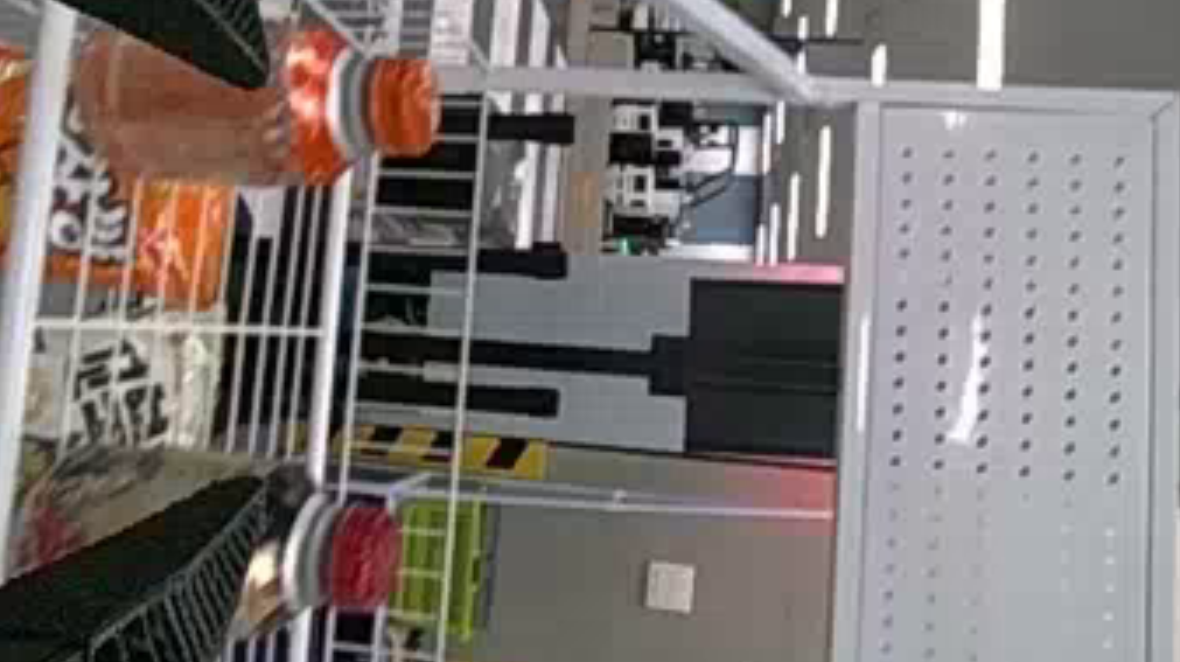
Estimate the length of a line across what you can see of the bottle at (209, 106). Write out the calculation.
Physical size ~ 13.7 cm
Edge pixels: (78, 106), (439, 106)
Size in the image = 439 - 78 = 361 px
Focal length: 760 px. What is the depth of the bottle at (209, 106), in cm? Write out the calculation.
Distance from the camera = focal length * physical size / size in the image = 760 * 13.7 / 361 = 28.8 cm
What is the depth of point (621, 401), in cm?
208.7
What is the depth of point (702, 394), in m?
1.420
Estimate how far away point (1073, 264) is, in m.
0.459
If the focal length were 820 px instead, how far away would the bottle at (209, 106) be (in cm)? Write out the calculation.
Distance from the camera = focal length * physical size / size in the image = 820 * 13.7 / 361 = 31.1 cm
